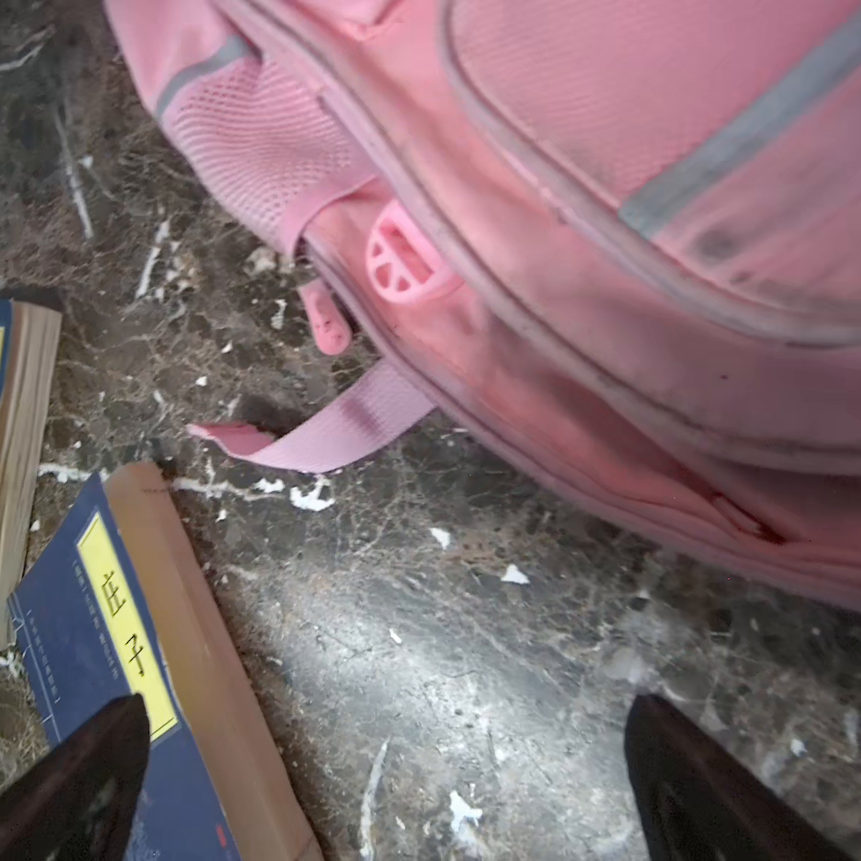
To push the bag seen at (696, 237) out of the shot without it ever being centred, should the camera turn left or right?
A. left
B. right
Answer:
A.
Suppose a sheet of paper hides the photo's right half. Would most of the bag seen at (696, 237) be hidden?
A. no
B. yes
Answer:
B.
